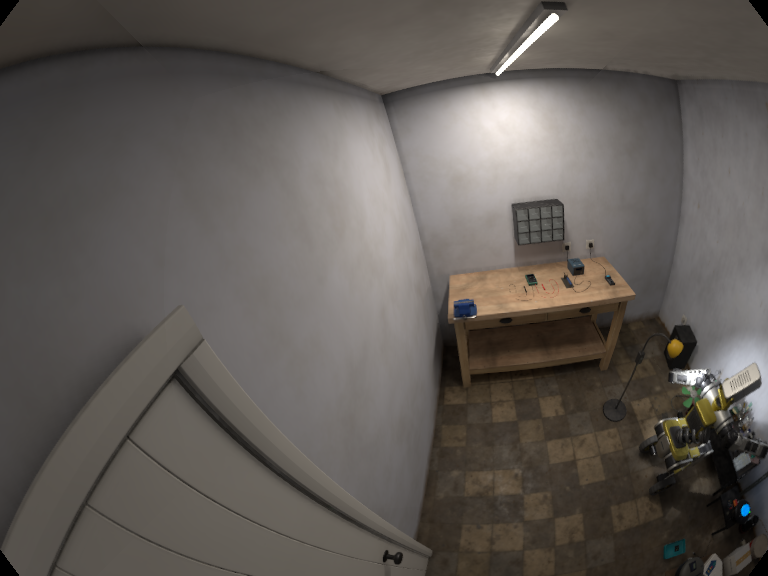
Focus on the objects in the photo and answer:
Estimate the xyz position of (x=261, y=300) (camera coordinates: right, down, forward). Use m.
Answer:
(-0.260, 0.027, 0.555)

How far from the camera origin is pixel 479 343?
2.508 metres

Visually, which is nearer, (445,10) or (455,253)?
(445,10)

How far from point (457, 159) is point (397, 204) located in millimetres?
660

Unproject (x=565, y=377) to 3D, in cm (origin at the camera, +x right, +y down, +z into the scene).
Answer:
(165.5, 81.6, 209.2)

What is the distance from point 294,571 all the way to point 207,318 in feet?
1.677

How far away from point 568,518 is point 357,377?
1.793 meters

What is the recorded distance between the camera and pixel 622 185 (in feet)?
5.307

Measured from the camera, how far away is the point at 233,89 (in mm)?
469

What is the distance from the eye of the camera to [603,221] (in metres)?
1.832

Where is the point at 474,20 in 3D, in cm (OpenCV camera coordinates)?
(29.4, -86.9, 57.8)

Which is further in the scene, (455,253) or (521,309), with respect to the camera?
(455,253)

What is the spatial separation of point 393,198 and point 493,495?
2140 millimetres

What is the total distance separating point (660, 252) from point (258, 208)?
126.41 inches

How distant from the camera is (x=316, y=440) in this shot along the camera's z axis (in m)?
0.653

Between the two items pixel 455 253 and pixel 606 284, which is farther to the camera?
pixel 455 253

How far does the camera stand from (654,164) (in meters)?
1.405

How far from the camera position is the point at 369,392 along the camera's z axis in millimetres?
1013

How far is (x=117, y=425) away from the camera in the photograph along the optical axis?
158 mm

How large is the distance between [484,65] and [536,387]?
2.527 metres

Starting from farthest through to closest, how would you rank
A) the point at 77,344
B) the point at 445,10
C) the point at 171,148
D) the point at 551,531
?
1. the point at 551,531
2. the point at 445,10
3. the point at 171,148
4. the point at 77,344

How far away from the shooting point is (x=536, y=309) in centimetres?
175.9

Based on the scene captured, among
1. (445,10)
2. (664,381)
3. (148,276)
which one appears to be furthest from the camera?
(664,381)
